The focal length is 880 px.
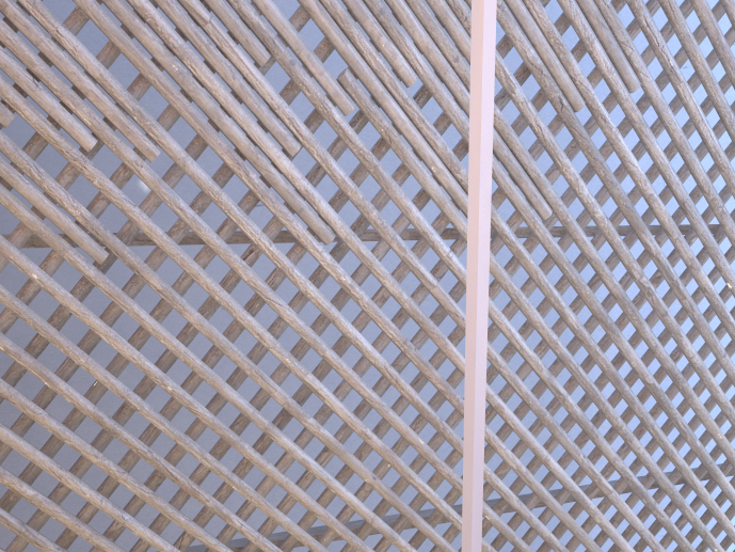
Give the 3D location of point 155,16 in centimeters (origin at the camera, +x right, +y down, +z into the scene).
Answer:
(-43, -48, 209)

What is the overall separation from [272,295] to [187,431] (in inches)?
15.4

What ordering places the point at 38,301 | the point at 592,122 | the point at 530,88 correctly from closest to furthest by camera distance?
the point at 592,122 → the point at 38,301 → the point at 530,88

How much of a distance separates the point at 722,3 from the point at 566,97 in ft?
1.77

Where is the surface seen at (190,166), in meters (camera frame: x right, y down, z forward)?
(-0.38, -0.21, 2.12)

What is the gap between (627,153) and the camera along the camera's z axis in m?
2.59

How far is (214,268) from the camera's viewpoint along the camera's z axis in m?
3.42

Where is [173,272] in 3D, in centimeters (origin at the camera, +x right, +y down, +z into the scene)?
(-69, 0, 337)

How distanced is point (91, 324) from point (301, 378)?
50 cm

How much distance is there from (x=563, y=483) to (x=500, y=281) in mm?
632

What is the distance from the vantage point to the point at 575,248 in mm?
3846

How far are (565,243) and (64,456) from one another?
1.94 m

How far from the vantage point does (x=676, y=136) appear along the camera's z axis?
2657 millimetres

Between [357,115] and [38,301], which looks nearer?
[357,115]

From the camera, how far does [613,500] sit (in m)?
2.67

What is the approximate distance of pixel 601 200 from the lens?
2638mm

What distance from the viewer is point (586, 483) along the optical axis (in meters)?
3.94

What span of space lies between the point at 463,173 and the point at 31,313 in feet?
3.55

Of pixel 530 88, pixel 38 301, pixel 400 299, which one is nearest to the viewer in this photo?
pixel 400 299

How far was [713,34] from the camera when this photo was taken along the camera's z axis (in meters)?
2.68

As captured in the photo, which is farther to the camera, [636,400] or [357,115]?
[636,400]

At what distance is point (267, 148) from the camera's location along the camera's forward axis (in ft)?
7.20

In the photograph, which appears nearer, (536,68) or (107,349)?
(536,68)
